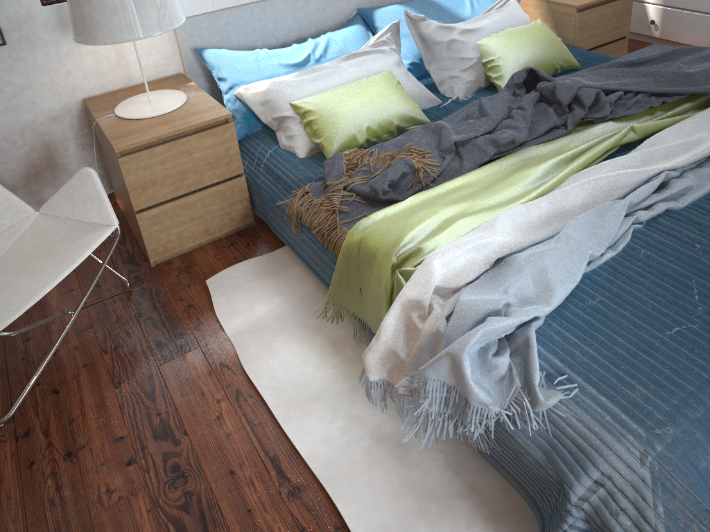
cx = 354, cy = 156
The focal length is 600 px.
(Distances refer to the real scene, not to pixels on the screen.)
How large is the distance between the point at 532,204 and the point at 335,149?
2.56ft

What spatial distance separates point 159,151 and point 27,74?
0.73m

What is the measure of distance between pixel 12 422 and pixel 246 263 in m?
0.85

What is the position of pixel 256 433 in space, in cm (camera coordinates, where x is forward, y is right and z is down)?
(160, -26, 74)

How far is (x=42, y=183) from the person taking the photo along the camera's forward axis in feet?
8.47

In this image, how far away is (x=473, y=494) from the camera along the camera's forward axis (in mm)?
1373

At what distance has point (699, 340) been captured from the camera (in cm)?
136

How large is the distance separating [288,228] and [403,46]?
3.92 ft

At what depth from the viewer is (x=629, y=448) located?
1154 mm

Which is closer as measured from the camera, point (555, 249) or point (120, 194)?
point (555, 249)

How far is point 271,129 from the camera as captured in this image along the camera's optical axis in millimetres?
2586

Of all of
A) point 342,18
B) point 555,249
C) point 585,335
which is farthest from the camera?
point 342,18

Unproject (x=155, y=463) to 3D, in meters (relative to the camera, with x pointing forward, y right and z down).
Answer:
(1.55, -0.51, 0.79)

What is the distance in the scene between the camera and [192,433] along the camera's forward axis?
162 cm

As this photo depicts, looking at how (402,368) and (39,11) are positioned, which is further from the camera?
(39,11)

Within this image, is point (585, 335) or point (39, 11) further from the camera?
point (39, 11)

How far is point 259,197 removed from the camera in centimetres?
236

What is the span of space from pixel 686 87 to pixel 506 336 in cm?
141

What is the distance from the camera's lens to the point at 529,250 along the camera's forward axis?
1614 millimetres

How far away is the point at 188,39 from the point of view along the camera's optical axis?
8.71 feet

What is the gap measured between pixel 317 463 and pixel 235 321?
2.00 feet

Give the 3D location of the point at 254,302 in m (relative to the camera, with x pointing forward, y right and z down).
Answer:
(2.04, -0.34, 0.49)

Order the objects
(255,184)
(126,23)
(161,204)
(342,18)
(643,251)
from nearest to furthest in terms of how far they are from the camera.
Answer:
1. (643,251)
2. (126,23)
3. (161,204)
4. (255,184)
5. (342,18)
